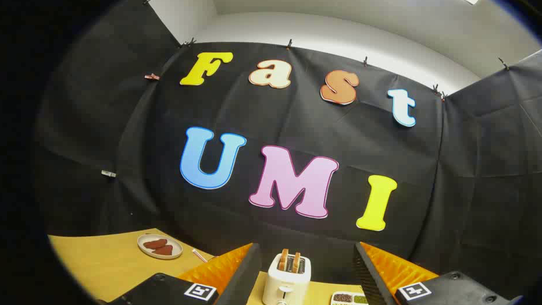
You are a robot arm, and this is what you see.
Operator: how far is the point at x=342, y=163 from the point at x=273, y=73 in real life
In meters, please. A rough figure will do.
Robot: Approximately 0.65 meters
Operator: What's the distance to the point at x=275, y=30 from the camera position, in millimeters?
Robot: Approximately 1230 millimeters
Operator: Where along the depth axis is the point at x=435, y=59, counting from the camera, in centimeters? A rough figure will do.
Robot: Approximately 107 centimeters
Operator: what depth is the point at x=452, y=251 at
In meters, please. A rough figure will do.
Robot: Approximately 0.44 meters
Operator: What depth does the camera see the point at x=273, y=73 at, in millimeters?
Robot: Approximately 955 millimeters
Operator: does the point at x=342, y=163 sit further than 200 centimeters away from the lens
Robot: No
